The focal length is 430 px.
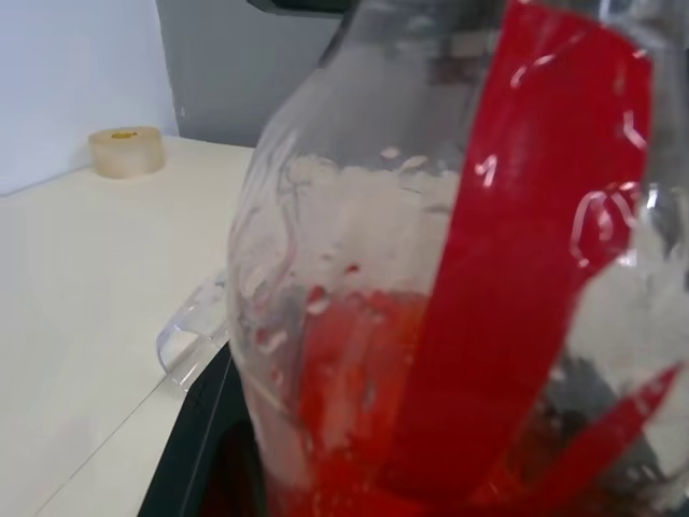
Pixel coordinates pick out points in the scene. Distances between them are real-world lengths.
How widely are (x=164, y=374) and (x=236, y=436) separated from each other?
0.842ft

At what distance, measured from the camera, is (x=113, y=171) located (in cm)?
62.0

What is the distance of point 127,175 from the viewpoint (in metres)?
0.624

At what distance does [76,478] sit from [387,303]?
0.808ft

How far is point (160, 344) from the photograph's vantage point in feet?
0.973

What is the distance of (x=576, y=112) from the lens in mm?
63

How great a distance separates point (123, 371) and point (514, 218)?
11.95 inches

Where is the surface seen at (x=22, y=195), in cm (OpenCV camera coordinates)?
(-42.9, -8.6, 55.5)

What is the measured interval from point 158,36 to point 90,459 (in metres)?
0.762

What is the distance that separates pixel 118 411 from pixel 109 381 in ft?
0.099

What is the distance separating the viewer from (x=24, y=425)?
25.2cm

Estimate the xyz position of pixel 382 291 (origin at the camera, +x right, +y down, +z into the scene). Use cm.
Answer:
(0.6, 0.5, 6.9)

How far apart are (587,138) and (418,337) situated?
0.039 m

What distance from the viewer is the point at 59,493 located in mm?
219

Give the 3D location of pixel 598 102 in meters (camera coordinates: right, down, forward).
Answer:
(0.038, -0.024, 0.063)

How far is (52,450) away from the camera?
23.9 centimetres

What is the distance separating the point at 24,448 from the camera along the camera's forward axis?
0.240 metres

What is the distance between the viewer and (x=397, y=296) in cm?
6.8
